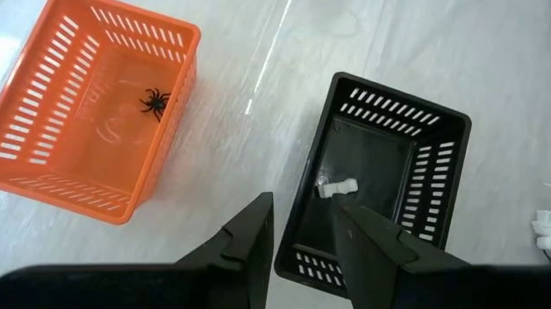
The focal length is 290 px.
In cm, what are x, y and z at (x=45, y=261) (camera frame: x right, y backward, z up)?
(-18.7, -22.9, -8.7)

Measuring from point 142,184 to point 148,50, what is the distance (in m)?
0.128

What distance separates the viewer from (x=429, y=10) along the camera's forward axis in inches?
11.26

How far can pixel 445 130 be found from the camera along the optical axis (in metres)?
0.224

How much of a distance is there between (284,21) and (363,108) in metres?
0.118

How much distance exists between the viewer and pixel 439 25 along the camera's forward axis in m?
0.284

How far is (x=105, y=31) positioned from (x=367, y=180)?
0.844 feet

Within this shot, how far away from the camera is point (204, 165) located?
0.815ft

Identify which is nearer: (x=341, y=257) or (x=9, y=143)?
(x=341, y=257)

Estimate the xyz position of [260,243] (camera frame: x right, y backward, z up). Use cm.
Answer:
(-0.4, -7.0, -2.2)

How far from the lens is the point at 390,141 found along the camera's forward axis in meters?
0.257

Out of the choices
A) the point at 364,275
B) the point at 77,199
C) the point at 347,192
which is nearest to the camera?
the point at 364,275

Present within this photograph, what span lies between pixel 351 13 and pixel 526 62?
185mm

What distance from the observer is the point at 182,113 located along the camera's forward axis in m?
0.246

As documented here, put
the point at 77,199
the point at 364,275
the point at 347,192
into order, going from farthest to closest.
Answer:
the point at 347,192 > the point at 77,199 > the point at 364,275

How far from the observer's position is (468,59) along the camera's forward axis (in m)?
0.280

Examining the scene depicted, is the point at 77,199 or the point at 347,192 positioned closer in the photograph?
the point at 77,199

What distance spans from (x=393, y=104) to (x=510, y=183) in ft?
0.491

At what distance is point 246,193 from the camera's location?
0.247 metres

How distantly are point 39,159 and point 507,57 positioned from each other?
1.436 ft

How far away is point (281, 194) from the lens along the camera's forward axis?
248 millimetres

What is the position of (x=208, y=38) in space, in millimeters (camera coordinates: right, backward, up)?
(-63, -267, 110)
